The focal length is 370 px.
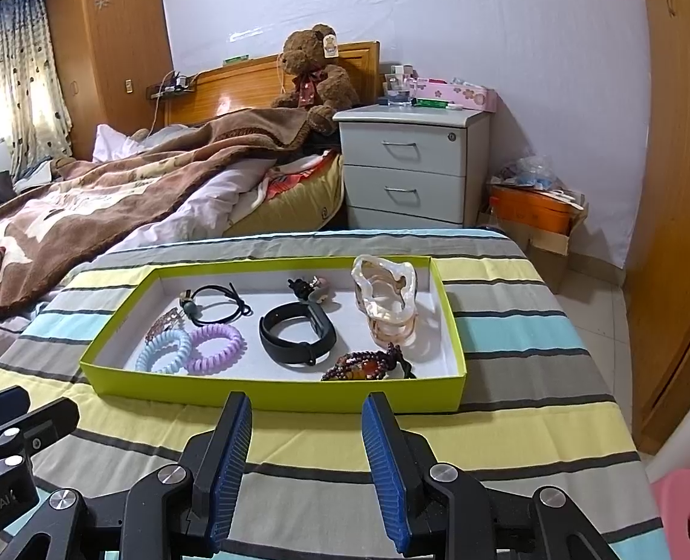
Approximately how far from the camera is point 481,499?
0.217 feet

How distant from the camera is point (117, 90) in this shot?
169.4 cm

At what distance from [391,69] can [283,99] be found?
17.83 inches

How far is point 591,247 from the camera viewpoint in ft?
4.010

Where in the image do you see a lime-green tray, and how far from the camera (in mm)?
[279,394], 216 mm

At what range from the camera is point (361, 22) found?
128.9cm

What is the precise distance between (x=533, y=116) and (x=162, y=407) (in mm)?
1405

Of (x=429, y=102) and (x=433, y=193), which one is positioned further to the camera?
(x=429, y=102)

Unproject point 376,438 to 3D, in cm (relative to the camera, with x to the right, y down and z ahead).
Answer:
(0.9, 4.4, 9.6)

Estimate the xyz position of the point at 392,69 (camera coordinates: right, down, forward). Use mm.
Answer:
(206, -839, 1304)

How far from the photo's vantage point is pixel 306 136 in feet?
3.869

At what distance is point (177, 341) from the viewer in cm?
28.9

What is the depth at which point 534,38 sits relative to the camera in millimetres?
993

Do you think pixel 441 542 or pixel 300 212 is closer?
pixel 441 542

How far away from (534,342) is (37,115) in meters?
3.004

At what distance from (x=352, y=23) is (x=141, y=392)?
160.6cm

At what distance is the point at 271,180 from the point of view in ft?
3.390

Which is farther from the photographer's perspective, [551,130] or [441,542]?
[551,130]
